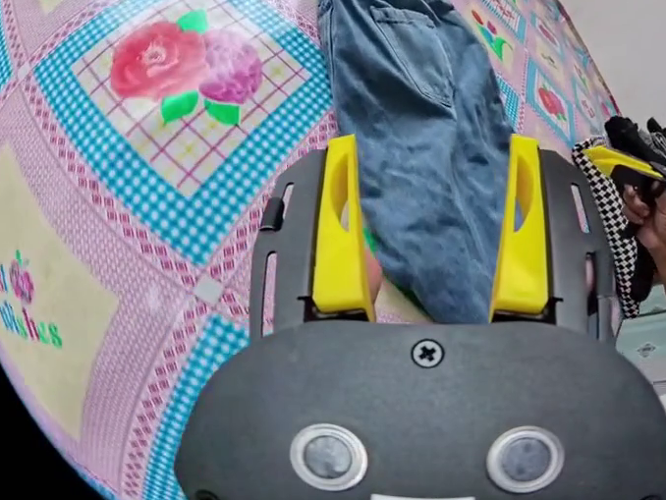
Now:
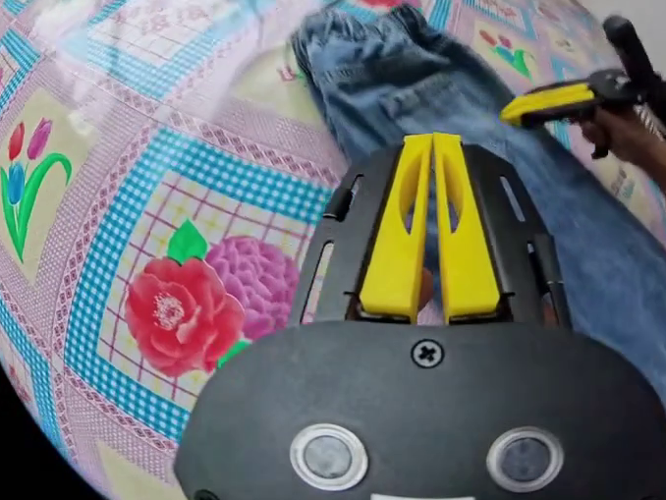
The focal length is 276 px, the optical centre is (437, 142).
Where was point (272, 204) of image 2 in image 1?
[265, 27]
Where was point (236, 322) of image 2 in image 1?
[198, 78]
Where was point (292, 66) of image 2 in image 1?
out of view
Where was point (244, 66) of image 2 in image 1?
out of view
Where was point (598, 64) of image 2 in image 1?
[575, 88]
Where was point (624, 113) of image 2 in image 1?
moved
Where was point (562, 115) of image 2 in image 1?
moved
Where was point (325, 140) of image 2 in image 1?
[319, 11]
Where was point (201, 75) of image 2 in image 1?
out of view
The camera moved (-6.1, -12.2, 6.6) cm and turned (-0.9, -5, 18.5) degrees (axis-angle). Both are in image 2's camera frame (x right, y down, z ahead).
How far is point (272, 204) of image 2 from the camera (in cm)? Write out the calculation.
In image 1: (265, 27)
Lens distortion: too large to triangulate
Estimated depth ~ 20.8 cm
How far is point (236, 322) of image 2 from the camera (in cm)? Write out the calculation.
In image 1: (198, 78)
Lens distortion: too large to triangulate
Estimated depth ~ 14.2 cm
